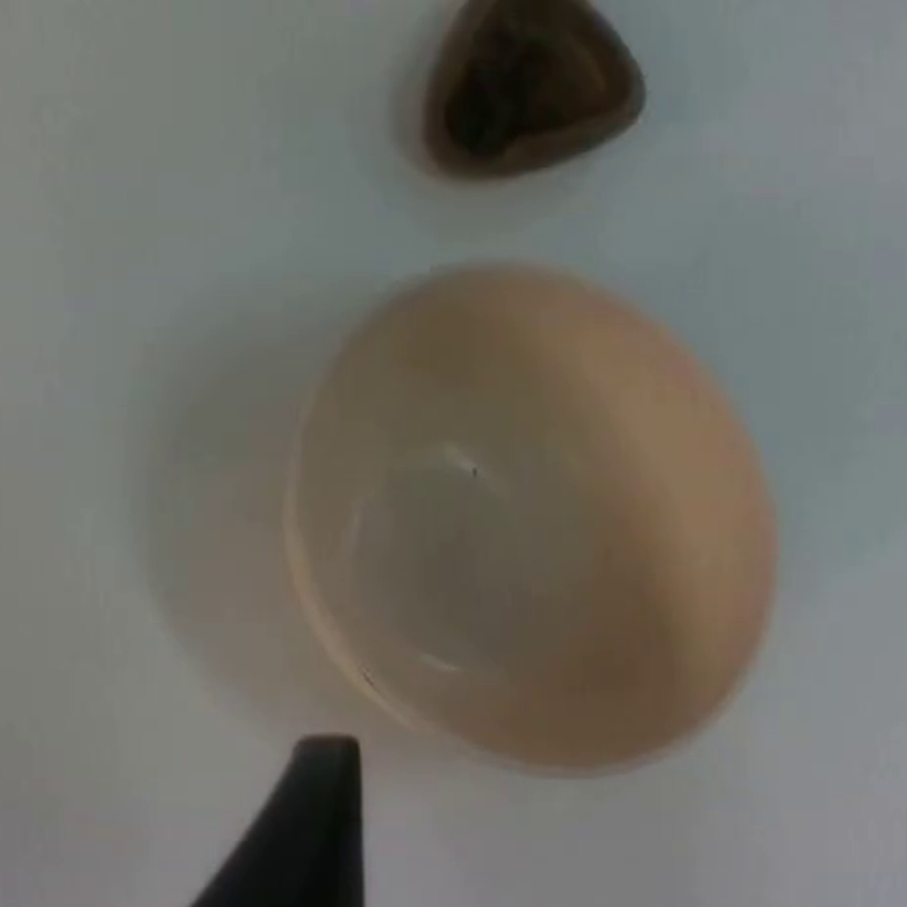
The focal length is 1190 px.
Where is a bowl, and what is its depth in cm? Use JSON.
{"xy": [532, 514], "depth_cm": 39.0}
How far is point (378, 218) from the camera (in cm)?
41.6
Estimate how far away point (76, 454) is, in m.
0.349
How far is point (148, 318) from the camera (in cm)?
37.3
